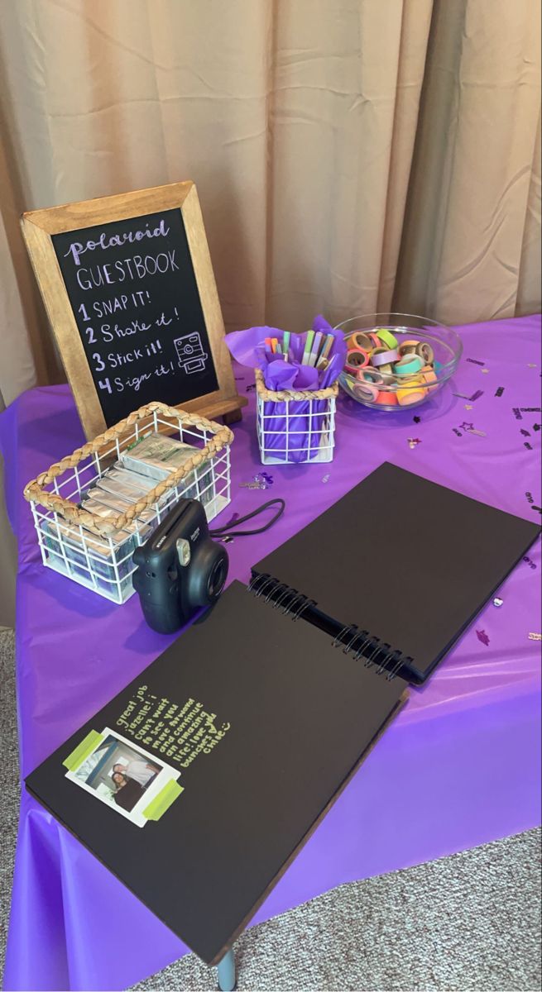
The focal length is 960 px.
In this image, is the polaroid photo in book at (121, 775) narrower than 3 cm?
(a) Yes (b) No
b
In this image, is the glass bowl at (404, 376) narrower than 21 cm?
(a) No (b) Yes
b
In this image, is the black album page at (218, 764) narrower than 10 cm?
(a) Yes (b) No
b
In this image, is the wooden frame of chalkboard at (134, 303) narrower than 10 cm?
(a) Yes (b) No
b
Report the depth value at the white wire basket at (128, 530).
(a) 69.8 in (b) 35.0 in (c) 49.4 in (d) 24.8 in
b
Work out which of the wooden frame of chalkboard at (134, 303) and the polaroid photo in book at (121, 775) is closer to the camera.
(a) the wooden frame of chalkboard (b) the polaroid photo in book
b
